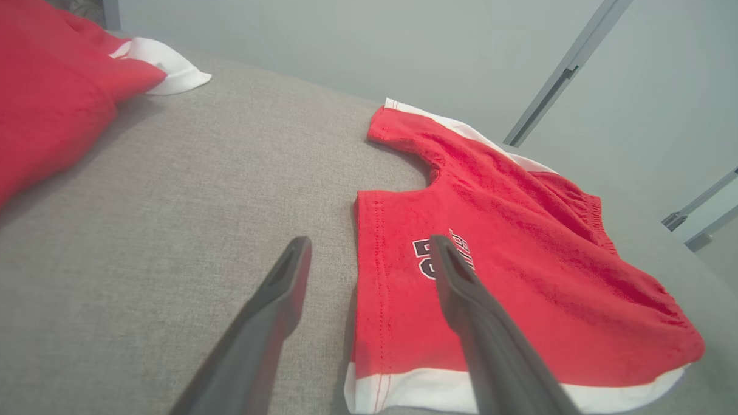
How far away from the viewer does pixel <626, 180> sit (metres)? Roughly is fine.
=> 1.03 m
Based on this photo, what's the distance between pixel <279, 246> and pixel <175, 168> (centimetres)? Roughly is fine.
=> 9 cm
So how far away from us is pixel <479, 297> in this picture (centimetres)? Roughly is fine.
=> 7 cm
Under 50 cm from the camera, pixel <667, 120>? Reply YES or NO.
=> NO
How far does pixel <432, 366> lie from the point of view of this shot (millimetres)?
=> 157 mm
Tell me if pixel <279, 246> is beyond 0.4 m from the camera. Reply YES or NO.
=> NO
